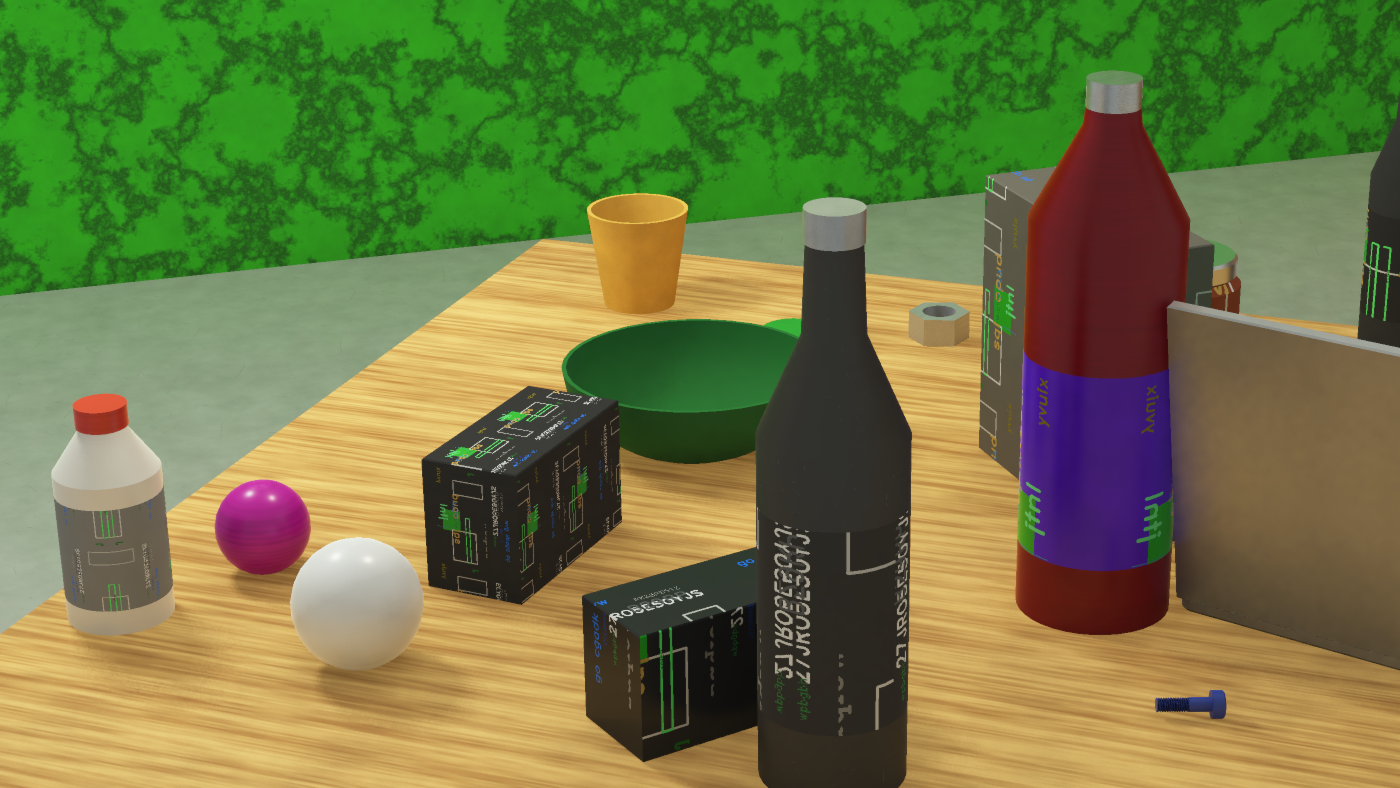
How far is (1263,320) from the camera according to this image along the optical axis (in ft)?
4.582

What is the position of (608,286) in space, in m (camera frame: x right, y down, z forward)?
(-0.069, -0.081, 1.999)

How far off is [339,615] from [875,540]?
12.63 inches

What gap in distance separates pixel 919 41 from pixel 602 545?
131.03 inches

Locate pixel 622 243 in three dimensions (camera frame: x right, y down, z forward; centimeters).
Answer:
(-5.8, -11.2, 197.1)

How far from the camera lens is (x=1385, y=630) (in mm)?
1436

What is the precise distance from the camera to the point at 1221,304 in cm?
178.2

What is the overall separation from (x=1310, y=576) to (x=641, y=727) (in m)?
0.384

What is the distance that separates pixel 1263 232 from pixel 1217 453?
336.8 cm

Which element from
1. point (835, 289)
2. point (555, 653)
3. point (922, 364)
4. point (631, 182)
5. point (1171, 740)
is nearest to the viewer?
point (835, 289)

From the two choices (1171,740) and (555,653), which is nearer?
(1171,740)

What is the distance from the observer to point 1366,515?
1.408m

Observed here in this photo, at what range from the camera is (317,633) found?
1.429 metres

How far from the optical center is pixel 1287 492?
1.432 meters

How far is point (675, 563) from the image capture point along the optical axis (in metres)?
1.586

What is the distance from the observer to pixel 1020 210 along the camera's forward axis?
1637 mm

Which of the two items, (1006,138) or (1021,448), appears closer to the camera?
(1021,448)

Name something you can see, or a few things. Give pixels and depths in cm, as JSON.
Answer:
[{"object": "bottle", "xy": [833, 536], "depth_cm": 126.3}, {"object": "bowl", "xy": [683, 382], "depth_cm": 181.5}]
